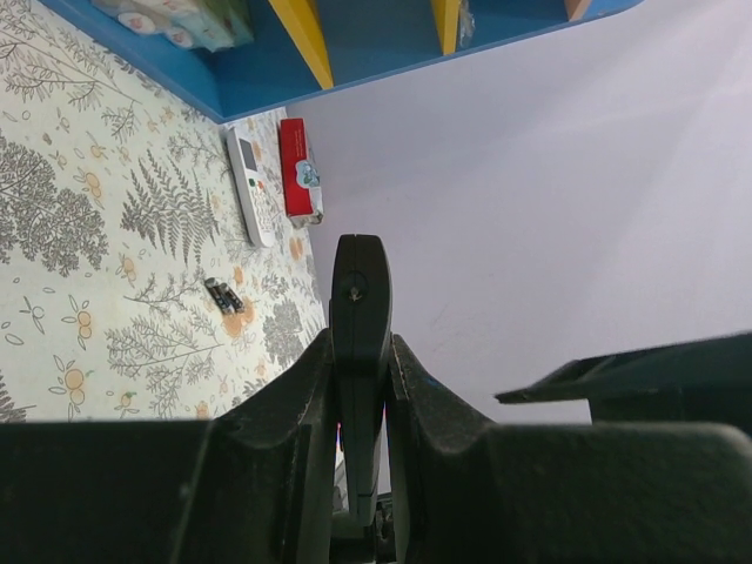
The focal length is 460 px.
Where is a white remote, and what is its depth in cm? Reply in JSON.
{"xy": [256, 205], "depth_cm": 53.7}
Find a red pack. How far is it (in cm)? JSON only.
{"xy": [303, 202], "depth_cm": 73.8}
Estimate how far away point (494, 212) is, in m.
0.84
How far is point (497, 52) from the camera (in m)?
0.86
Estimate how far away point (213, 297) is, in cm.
43.2
